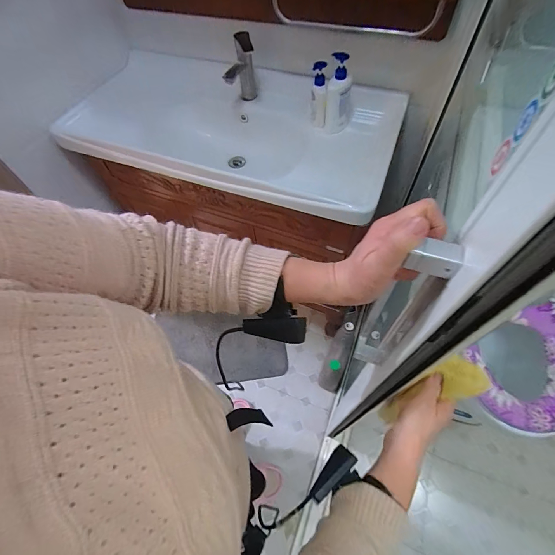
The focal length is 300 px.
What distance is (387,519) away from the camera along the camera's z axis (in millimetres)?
311

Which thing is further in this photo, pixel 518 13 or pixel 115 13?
pixel 115 13

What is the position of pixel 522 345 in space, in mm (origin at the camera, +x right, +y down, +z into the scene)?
(849, 235, 1058)

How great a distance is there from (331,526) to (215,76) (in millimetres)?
1227

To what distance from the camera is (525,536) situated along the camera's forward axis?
3.323ft

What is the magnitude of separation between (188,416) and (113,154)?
0.888 metres

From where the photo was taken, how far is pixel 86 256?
23.6 cm

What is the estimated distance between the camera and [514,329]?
108.2 cm

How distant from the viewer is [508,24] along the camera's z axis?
703 millimetres

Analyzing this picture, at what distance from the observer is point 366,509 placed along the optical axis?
31.6 centimetres

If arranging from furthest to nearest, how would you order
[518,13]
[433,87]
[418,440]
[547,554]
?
[547,554] > [433,87] > [518,13] > [418,440]

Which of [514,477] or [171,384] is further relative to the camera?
[514,477]

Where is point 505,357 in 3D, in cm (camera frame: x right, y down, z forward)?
(81.3, 28.4, 108.6)

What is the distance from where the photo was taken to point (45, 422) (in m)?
0.167

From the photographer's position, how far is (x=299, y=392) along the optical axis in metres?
1.277

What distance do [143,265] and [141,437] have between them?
0.152m

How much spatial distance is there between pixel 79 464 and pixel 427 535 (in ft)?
4.306

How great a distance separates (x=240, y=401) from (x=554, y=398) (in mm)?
1028

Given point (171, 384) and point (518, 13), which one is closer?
point (171, 384)

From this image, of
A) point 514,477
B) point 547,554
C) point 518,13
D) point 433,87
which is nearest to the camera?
point 518,13

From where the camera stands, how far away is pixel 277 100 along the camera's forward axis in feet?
3.241

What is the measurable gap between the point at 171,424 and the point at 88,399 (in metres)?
0.066

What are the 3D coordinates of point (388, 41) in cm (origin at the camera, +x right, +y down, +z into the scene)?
(28.8, -61.3, 79.1)
